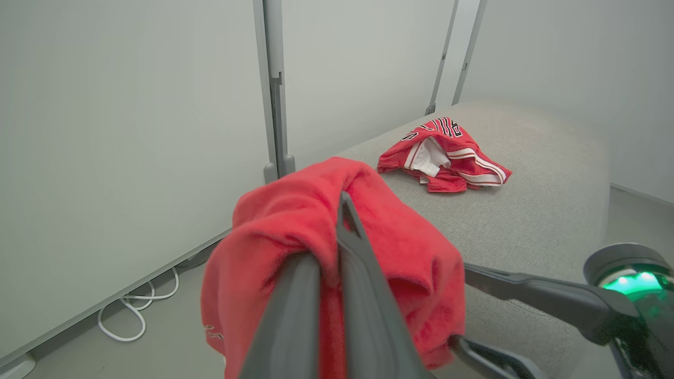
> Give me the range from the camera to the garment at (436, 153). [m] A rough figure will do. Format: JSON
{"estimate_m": 0.48}
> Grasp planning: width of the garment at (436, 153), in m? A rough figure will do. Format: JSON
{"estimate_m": 0.20}
